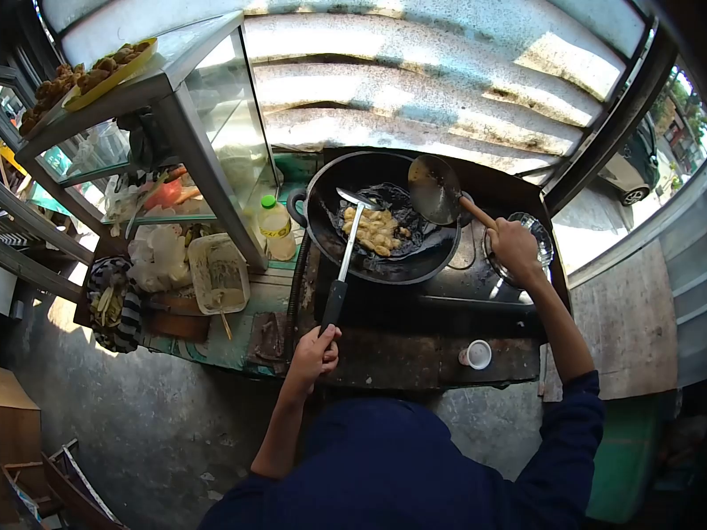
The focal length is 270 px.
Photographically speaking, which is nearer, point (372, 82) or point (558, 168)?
point (372, 82)

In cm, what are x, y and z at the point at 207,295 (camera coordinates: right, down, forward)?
(-39.1, 8.0, 65.5)

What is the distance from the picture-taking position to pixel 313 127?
65.2 cm

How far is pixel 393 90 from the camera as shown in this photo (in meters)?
0.520

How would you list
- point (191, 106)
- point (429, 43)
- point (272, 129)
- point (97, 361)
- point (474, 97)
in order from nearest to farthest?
point (191, 106) < point (429, 43) < point (474, 97) < point (272, 129) < point (97, 361)

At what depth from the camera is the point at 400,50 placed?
0.418 m

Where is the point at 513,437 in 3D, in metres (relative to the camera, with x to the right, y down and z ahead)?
(1.019, 1.038, 1.208)

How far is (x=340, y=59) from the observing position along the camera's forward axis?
0.455m

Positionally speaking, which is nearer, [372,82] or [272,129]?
[372,82]

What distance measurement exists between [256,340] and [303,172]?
0.544 meters

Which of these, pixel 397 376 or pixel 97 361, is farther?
pixel 97 361

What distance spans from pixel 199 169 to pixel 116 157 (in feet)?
1.670

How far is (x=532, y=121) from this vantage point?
1.704 feet

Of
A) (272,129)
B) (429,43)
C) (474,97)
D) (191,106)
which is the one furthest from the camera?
(272,129)

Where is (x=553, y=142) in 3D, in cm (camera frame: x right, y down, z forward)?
(58.1, -35.1, 55.9)

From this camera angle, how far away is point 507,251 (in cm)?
37.1

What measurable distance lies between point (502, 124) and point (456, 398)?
4.468 ft

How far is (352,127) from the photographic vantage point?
64.9cm

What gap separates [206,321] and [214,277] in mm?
125

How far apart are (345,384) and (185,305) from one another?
493 millimetres

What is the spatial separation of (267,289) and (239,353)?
189 mm

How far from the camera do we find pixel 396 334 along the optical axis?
2.259ft

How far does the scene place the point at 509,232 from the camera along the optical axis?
1.238 feet
